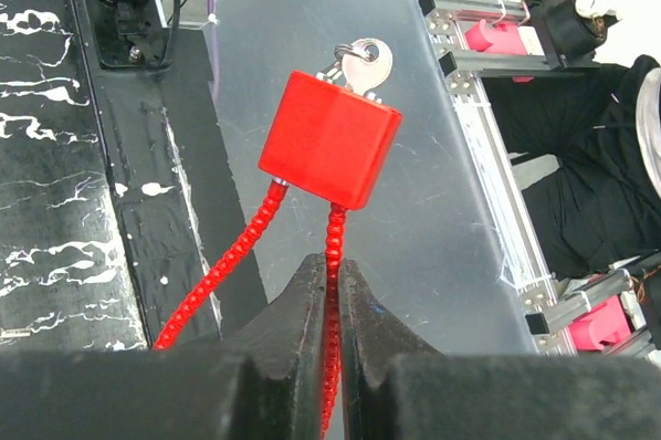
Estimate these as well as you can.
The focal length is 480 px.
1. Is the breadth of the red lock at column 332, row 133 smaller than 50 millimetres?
yes
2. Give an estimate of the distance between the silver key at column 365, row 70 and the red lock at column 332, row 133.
about 22 millimetres
